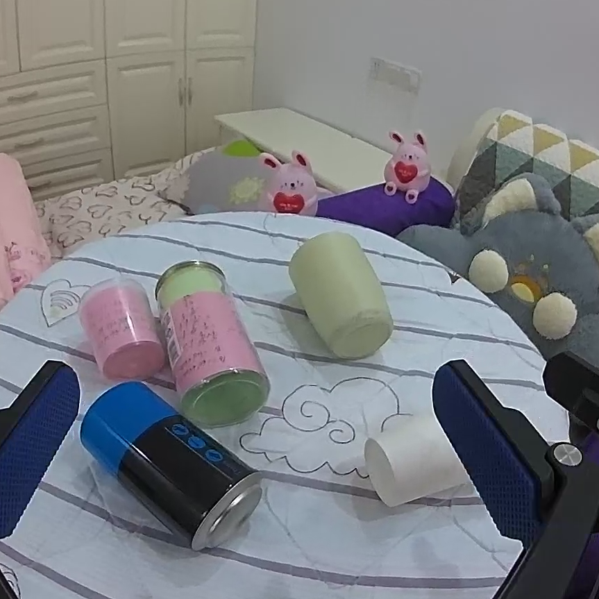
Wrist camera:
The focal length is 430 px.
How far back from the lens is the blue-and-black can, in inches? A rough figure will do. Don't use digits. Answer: eight inches
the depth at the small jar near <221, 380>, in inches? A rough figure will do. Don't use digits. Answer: eleven inches
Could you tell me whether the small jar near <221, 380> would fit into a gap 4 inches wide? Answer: yes
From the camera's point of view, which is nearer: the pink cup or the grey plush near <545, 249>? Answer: the pink cup
